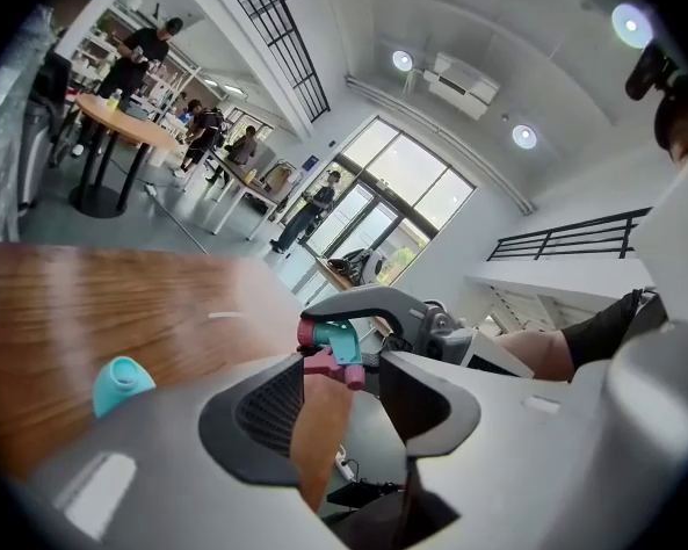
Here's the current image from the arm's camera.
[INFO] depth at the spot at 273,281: 0.66 metres
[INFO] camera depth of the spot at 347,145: 4.08 metres
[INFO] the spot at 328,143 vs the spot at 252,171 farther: the spot at 328,143
